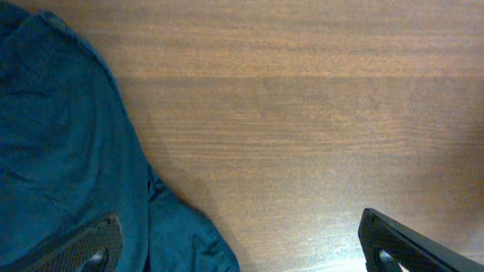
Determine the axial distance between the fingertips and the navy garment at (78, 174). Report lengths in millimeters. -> 148 millimeters
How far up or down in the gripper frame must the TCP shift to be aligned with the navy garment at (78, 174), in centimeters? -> down: 8.2 centimeters
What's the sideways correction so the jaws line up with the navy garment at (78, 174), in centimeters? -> left: 17.8 centimeters
